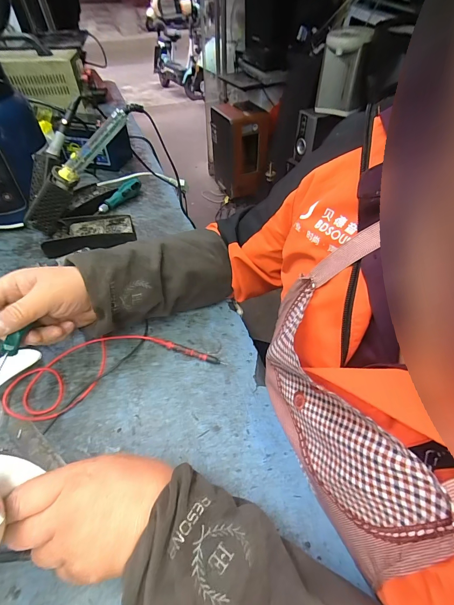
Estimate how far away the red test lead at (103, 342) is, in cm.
41.1
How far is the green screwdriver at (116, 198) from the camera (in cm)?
67.0
